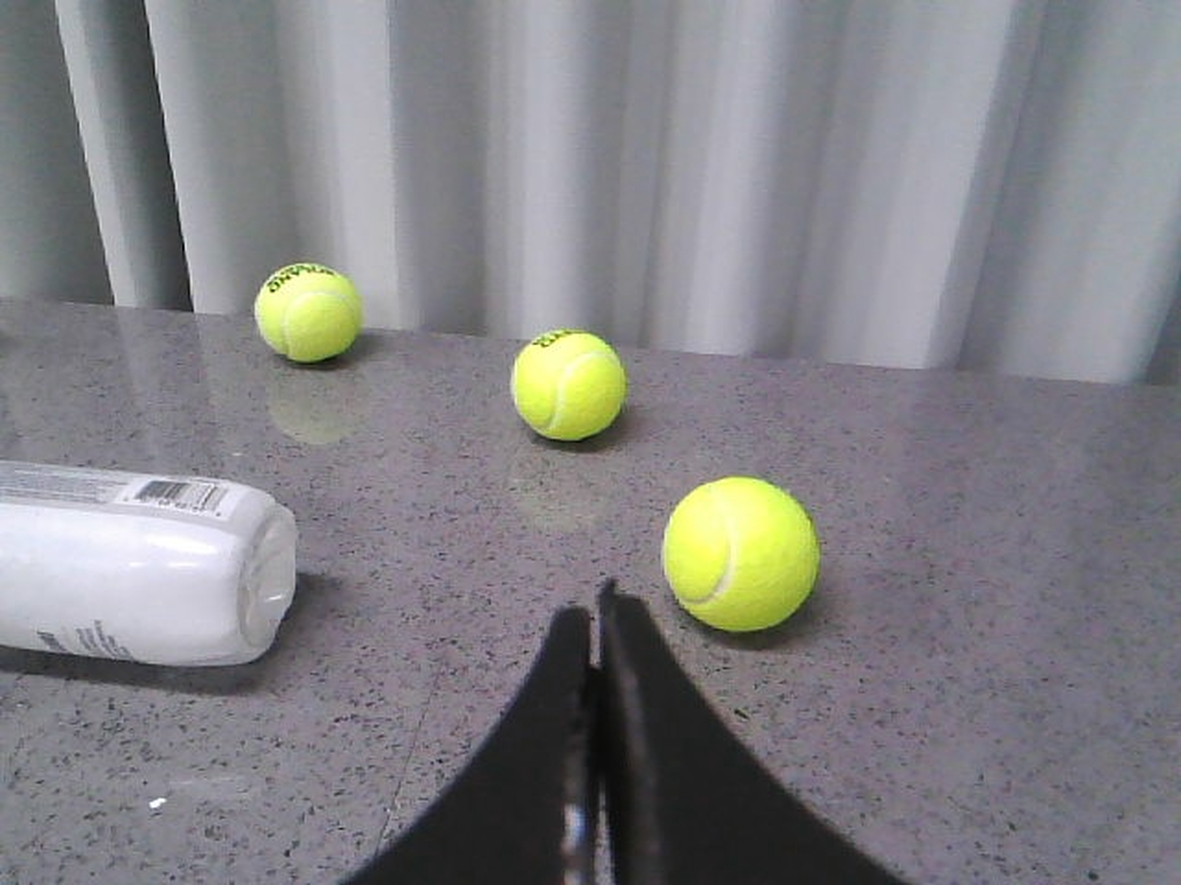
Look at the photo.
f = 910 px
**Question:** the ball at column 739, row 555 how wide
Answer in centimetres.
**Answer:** 6.7 cm

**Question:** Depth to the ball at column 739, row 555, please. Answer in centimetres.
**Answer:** 36.7 cm

